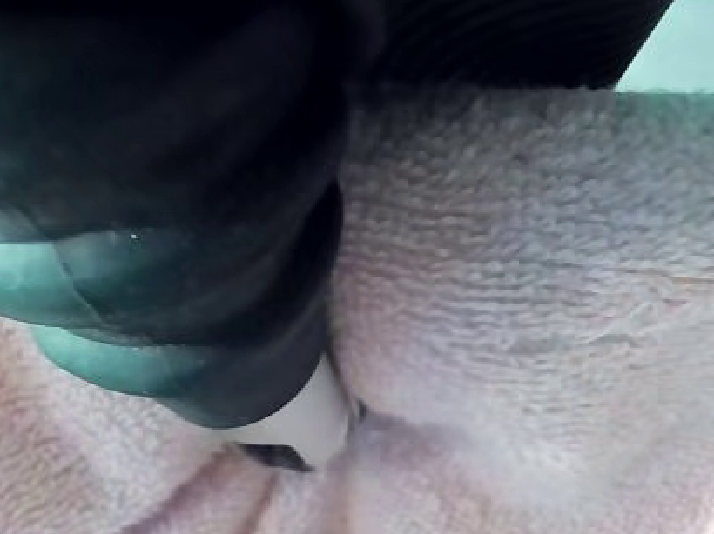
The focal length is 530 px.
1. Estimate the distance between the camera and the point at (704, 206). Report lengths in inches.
Roughly 2.5 inches.
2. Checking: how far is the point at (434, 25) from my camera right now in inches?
Roughly 2.5 inches.
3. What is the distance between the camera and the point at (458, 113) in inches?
Roughly 2.7 inches.
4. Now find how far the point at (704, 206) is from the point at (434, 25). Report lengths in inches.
Roughly 1.5 inches.
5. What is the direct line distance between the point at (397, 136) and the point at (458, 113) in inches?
Roughly 0.3 inches.
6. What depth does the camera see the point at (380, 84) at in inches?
Roughly 2.6 inches.
